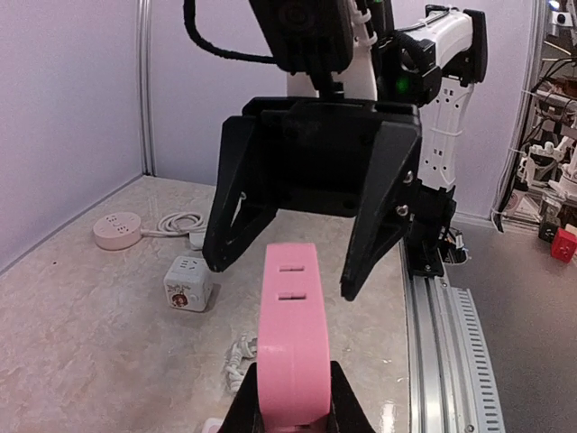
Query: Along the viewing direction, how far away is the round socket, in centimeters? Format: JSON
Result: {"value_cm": 54.7}
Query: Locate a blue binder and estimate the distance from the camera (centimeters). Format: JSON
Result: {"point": null, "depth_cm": null}
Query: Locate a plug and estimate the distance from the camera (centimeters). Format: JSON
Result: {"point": [290, 343], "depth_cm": 6.6}
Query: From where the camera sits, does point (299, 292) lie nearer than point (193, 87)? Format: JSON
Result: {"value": true}
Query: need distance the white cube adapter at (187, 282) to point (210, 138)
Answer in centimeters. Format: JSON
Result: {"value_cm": 55.5}
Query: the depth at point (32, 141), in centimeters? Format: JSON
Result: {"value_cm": 49.0}
